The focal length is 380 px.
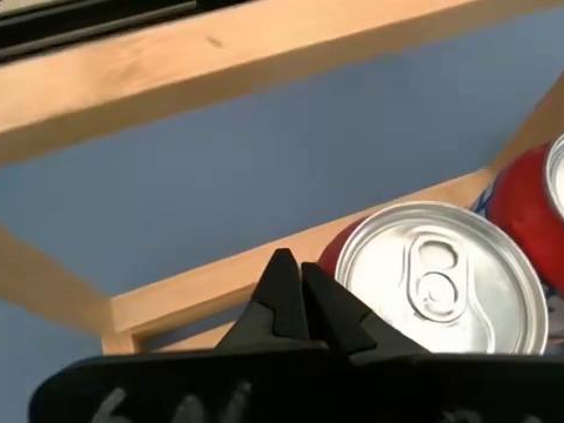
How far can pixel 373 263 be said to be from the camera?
10.2 centimetres

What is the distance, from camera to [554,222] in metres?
0.109

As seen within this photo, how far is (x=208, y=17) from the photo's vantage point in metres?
0.091

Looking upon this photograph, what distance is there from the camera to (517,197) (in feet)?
0.390

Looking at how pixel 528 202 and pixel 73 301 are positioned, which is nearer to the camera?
pixel 528 202

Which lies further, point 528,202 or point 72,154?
point 72,154

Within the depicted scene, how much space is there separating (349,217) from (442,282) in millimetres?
134

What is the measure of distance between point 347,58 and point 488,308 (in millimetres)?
74

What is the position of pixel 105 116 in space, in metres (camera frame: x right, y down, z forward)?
(-0.039, -0.021, 0.083)

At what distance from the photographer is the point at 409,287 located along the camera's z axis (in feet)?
0.324

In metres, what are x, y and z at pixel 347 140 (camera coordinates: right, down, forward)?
(0.048, -0.052, 0.284)

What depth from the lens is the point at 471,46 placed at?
332mm

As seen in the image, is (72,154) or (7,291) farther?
(72,154)

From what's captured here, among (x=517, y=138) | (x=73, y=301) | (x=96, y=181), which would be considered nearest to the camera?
(x=73, y=301)

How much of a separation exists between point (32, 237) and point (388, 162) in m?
0.247

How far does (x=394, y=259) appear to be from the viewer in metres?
0.103

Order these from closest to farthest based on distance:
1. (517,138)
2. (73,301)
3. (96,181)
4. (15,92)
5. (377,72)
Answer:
(15,92), (73,301), (517,138), (96,181), (377,72)

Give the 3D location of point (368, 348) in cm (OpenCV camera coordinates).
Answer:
(1.5, 2.4, 6.6)

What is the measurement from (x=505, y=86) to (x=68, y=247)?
34.6cm

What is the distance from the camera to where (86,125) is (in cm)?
8.3

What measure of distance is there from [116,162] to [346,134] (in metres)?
0.170

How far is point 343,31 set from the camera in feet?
0.295

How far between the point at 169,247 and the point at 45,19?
0.806ft
